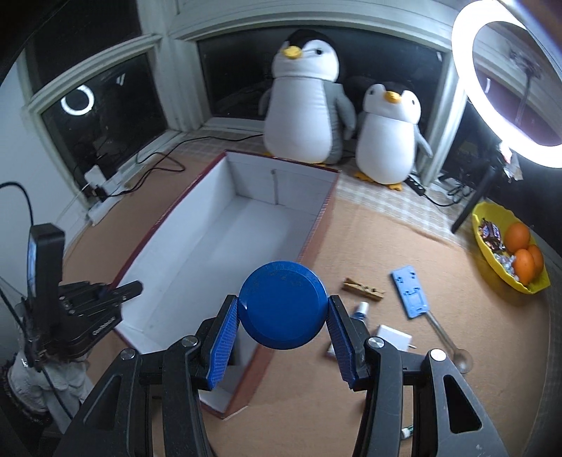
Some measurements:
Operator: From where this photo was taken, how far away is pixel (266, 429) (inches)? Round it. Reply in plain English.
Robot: Seen from the camera, pixel (266, 429) lies at a depth of 7 in.
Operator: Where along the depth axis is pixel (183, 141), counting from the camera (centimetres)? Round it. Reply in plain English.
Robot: The camera sees pixel (183, 141) at a depth of 58 cm.
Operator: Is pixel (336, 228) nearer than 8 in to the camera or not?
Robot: No.
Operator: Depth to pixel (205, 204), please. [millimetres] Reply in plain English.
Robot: From the lens, pixel (205, 204) is about 326 mm away.
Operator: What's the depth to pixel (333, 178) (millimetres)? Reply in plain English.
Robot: In this image, the depth of pixel (333, 178) is roughly 285 mm.
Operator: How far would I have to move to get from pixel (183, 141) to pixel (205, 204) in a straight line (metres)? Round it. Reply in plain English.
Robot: In the real scene, pixel (183, 141) and pixel (205, 204) are separated by 0.41 m, point to point.
